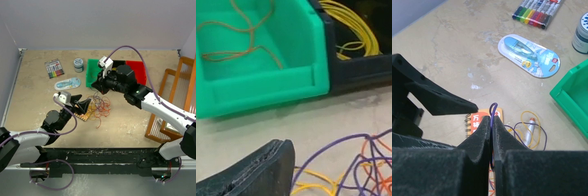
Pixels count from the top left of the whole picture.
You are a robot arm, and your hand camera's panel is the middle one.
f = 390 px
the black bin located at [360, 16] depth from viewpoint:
50.1 cm
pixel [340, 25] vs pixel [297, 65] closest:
pixel [297, 65]
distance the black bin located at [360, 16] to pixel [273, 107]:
19.4 cm
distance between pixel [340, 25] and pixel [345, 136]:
17.8 cm
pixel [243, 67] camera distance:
41.5 cm
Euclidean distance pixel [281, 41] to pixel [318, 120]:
10.2 cm
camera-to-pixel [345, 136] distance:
37.4 cm
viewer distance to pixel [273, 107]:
38.7 cm
